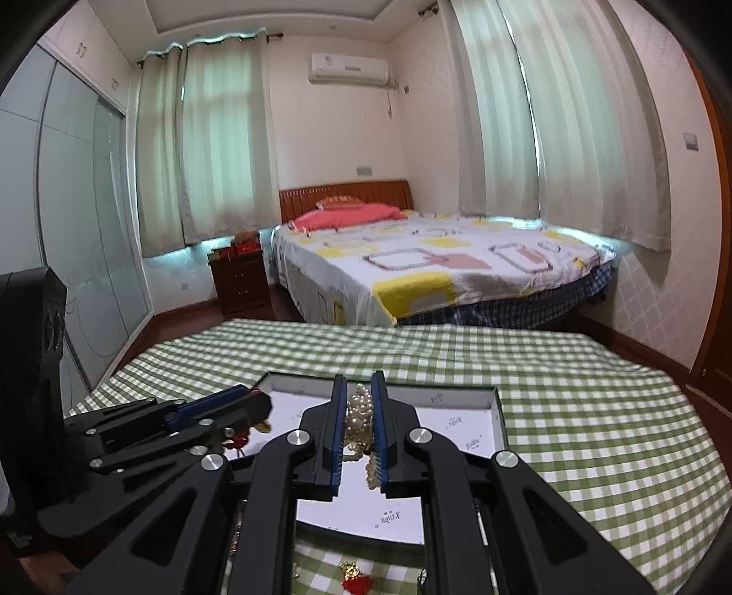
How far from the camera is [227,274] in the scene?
207.5 cm

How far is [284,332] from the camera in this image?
59.5cm

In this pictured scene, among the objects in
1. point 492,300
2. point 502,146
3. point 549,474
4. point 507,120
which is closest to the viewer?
point 549,474

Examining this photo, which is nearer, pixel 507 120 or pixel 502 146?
pixel 507 120

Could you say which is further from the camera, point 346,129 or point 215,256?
point 346,129

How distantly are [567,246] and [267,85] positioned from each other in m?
2.660

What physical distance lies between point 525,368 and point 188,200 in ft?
8.307

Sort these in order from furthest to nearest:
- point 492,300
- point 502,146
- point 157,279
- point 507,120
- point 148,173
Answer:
point 157,279 > point 148,173 > point 502,146 > point 507,120 > point 492,300

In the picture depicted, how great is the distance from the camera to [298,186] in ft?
7.972

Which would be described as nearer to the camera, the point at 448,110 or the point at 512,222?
the point at 512,222

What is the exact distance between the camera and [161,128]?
1.589 meters

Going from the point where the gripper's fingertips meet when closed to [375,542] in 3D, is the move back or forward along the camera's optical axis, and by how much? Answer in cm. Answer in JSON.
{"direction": "forward", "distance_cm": 4.1}

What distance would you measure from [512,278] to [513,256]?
207 mm

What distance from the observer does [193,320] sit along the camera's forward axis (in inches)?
85.18

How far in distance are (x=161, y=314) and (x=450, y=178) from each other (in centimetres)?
295.7

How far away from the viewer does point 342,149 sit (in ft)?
8.100

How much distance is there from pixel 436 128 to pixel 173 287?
285.9cm

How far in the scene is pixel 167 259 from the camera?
2124mm

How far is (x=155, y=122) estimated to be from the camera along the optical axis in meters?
1.539

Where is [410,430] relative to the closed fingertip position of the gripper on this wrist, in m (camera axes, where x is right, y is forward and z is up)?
(0.015, -0.051, 0.001)

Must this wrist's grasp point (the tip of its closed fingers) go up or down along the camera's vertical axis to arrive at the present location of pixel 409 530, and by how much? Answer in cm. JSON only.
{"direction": "down", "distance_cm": 15.8}

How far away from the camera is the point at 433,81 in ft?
6.115

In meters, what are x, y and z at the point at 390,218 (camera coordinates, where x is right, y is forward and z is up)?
(0.276, 2.251, 0.801)

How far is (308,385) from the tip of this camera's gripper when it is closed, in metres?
0.282

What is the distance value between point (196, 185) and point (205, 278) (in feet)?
2.843

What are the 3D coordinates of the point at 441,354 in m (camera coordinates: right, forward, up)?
(0.154, 0.494, -0.073)

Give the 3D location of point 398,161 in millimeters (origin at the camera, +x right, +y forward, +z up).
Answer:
(451, 2700, 1649)
